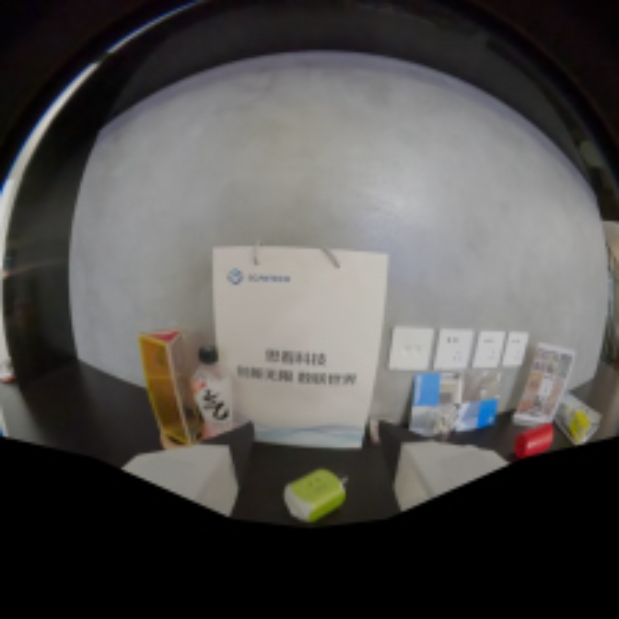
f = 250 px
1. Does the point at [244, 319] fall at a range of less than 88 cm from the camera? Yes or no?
yes
